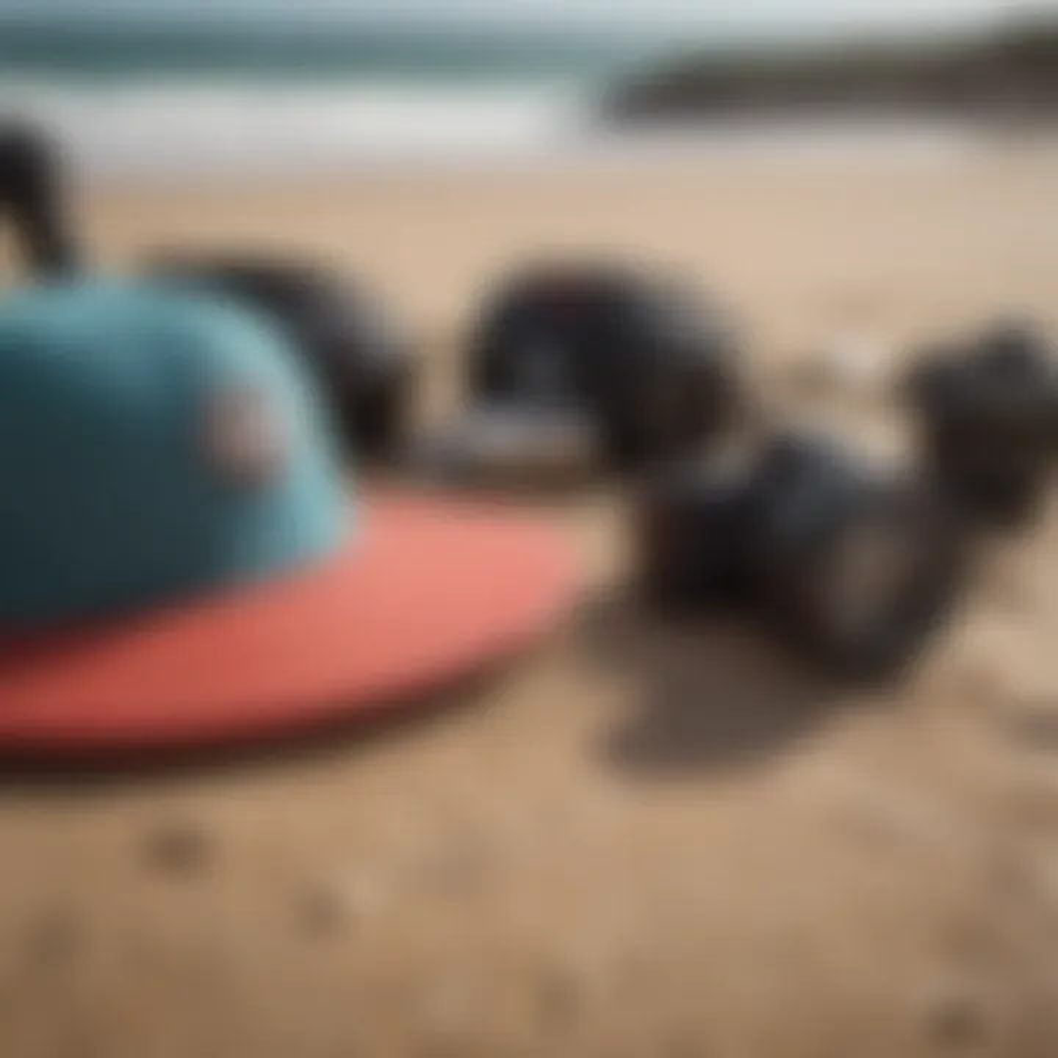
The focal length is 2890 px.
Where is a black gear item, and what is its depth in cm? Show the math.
Location: (804, 550)
Endpoints: (637, 509), (957, 588)
Span in the image = √((957 − 637)² + (588 − 509)²) = 330 px
True span ≈ 12.4 cm
Distance from the camera = focal length × true span / span in the image = 2890 × 12.4 / 330 = 108.6 cm
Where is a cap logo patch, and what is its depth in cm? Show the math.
Location: (243, 437)
Endpoints: (228, 390), (259, 485)
Span in the image = √((259 − 228)² + (485 − 390)²) = 100 px
True span ≈ 3.7 cm
Distance from the camera = focal length × true span / span in the image = 2890 × 3.7 / 100 = 106.9 cm
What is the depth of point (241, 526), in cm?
107.7
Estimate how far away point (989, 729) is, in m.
1.02
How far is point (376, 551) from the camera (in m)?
1.14
